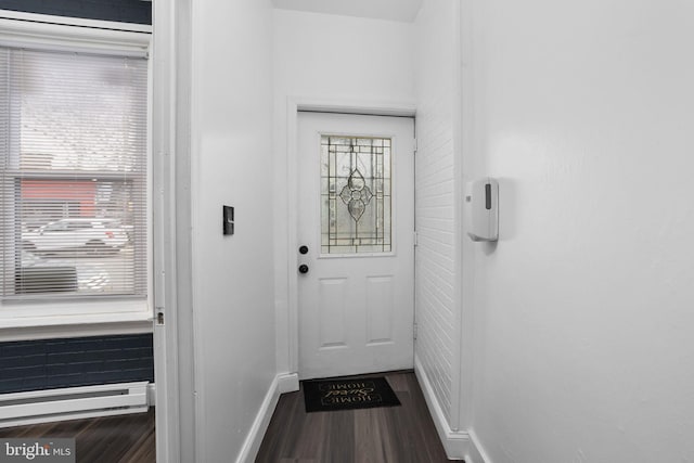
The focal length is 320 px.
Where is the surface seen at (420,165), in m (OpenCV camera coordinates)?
(0.53, -0.48, 2.33)

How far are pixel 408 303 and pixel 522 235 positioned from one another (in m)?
1.43

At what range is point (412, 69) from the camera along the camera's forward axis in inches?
93.7

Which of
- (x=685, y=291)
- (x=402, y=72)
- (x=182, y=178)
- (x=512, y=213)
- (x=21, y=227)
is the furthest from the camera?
(x=402, y=72)

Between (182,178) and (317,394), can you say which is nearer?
(182,178)

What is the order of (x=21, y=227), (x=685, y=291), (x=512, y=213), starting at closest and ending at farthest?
(x=685, y=291), (x=512, y=213), (x=21, y=227)

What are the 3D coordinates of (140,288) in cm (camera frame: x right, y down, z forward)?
(-131, 37, 206)

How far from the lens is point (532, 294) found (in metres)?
1.10

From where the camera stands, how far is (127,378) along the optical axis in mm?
2029

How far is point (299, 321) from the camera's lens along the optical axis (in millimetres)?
2352

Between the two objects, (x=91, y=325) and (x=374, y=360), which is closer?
(x=91, y=325)

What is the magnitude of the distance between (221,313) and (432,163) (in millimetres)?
1473

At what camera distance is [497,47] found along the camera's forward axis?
1.32 meters

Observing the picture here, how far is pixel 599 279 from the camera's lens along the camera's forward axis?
82 cm

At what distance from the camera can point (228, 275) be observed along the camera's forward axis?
1.35 meters

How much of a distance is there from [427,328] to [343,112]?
163cm

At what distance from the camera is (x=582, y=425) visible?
2.88ft

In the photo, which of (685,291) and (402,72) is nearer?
(685,291)

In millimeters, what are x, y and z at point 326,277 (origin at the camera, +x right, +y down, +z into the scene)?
(-148, 335, 2385)

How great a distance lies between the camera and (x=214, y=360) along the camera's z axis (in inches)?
47.2

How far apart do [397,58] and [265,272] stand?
179cm

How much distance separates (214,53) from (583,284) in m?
1.45

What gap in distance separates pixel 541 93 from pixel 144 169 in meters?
2.13
